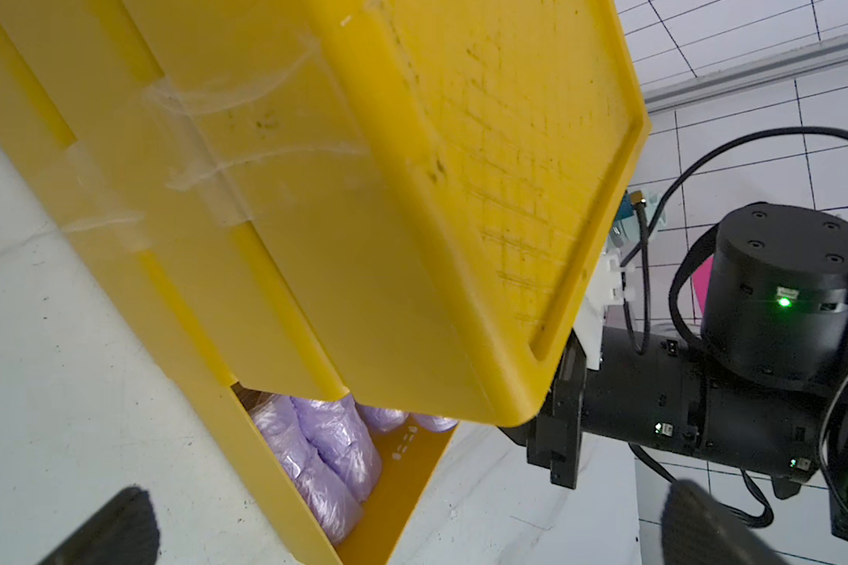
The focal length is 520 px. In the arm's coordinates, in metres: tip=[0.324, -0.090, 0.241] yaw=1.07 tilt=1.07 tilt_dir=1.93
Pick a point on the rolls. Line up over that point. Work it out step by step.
Rolls: at (353, 453)
Spot straight below the gripper: (18, 415)
Error right in the picture ≈ 0.174 m
Error up in the picture ≈ -0.032 m
Picture right, in the arm's axes = (cos(yaw), sin(yaw)) = (cos(1.07), sin(1.07)) = (0.480, 0.877)
Picture up, in the arm's axes = (-sin(yaw), cos(yaw)) = (-0.877, 0.480)
Move = error right · picture right + error up · picture up = 0.174 · (0.480, 0.877) + (-0.032) · (-0.877, 0.480) = (0.112, 0.137) m
New position = tip + move = (0.324, -0.090) + (0.112, 0.137) = (0.436, 0.047) m
Length of the move = √(0.112² + 0.137²) = 0.177 m
Already lined up (within 0.02 m)? 0.177 ≥ 0.02, so no
